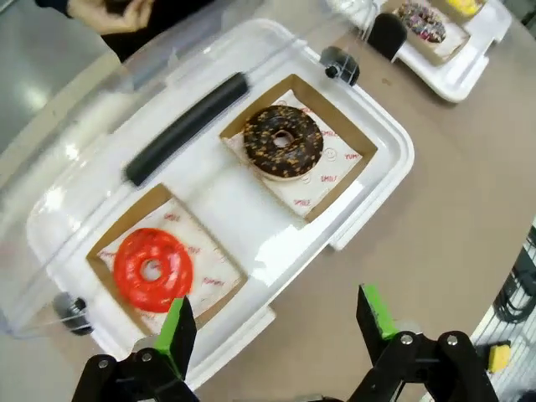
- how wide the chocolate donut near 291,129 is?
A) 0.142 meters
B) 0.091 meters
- B) 0.091 meters
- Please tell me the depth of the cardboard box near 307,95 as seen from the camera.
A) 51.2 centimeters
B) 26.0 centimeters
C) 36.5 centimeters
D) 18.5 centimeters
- C) 36.5 centimeters
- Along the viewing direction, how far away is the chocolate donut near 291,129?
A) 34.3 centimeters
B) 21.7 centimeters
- A) 34.3 centimeters
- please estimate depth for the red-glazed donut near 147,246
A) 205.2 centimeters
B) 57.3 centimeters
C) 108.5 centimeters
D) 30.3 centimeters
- D) 30.3 centimeters
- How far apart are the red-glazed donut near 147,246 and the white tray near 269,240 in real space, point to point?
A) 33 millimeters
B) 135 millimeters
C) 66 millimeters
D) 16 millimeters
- B) 135 millimeters
